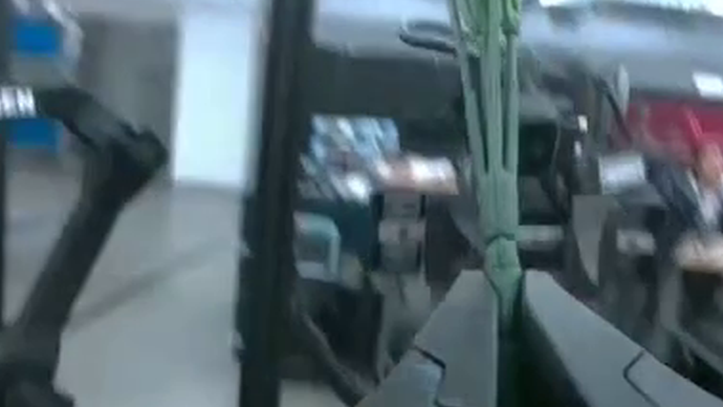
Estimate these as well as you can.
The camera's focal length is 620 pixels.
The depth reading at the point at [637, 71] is 4.14 meters.
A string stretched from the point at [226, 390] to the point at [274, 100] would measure 2.37 meters.
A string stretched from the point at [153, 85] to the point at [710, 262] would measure 4.09 meters.
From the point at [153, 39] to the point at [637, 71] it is 3.59 meters.
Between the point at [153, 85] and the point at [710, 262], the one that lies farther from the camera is the point at [153, 85].
